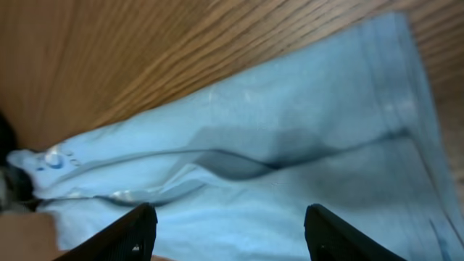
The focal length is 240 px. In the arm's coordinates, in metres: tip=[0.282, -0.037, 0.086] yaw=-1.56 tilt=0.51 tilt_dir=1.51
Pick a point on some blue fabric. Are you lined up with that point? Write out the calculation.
Blue fabric: pixel (309, 131)
Where the gripper would land: (295, 132)
Offset right in the image ≈ 0.011 m
Offset up in the image ≈ 0.003 m
Image right, in the arm's axes = (cos(yaw), sin(yaw)) = (cos(-1.56), sin(-1.56)) = (0.011, -1.000)
Image up, in the arm's axes = (-sin(yaw), cos(yaw)) = (1.000, 0.011)
Move = offset right × image right + offset up × image up = 0.011 × (0.011, -1.000) + 0.003 × (1.000, 0.011) = (0.003, -0.011) m
Target = tip + move = (0.282, -0.037) + (0.003, -0.011) = (0.285, -0.048) m
Distance to move = √(0.003² + (-0.011)²) = 0.011 m
Lined up (within 0.02 m)? 0.011 < 0.02, so yes
